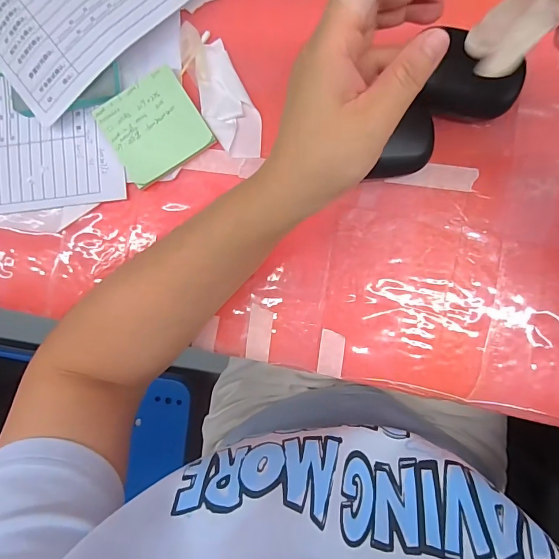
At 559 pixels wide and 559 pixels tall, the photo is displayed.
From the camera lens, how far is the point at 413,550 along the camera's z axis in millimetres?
213

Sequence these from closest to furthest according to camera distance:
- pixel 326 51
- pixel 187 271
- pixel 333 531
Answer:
pixel 326 51 < pixel 333 531 < pixel 187 271

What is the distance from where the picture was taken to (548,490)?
62.4cm

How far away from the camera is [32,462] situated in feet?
0.738

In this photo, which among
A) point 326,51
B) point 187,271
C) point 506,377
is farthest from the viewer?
point 506,377

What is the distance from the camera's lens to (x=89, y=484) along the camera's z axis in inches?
9.25

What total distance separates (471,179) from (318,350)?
0.608 ft

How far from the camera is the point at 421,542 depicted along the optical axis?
21.6 cm

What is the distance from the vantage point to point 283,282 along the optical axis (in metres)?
0.330

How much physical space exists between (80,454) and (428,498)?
0.684 ft

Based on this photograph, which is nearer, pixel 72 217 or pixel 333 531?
pixel 333 531

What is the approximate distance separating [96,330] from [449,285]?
266 mm

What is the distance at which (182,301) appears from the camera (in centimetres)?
26.3

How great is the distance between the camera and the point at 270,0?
323 millimetres

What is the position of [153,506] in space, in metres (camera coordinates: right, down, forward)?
(-0.067, 0.121, 0.217)

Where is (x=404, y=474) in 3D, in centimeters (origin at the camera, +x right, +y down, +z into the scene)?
(7.7, 11.9, 24.7)

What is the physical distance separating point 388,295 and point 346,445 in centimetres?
12.1

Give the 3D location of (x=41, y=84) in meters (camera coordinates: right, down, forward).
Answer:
(-0.198, -0.163, 0.325)

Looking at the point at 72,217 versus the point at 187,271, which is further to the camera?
the point at 72,217

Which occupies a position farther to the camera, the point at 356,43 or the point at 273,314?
the point at 273,314

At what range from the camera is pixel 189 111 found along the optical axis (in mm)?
326

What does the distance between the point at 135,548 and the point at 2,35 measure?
15.54 inches

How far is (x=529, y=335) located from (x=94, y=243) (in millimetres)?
367
